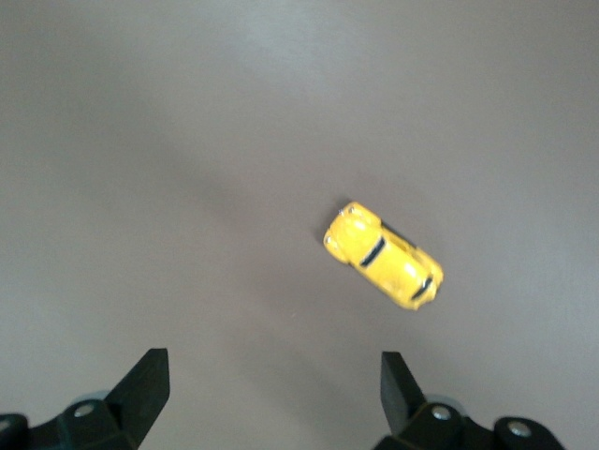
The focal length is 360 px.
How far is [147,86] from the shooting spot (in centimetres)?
30.7

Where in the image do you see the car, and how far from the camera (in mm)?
(383, 255), 281 mm

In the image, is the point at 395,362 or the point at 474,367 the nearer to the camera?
the point at 395,362

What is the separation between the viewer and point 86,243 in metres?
0.34

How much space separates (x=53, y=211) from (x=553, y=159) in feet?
1.44

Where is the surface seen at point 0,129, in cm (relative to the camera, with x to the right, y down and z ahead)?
(-27.1, -8.7, 32.3)

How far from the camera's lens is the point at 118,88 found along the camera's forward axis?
30.9 cm

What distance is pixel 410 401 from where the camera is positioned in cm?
11.3

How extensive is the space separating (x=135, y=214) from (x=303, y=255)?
15.7 centimetres

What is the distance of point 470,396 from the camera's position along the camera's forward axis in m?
0.33

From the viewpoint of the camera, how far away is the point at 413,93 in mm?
293

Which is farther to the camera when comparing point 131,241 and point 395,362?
point 131,241

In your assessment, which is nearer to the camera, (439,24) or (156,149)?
(439,24)

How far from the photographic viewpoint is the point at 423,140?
0.979 ft

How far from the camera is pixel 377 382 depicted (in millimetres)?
336

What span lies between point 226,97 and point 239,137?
0.112ft

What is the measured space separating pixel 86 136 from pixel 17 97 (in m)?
0.07

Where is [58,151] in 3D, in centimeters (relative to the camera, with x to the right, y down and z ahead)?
(-21.9, -6.7, 32.3)
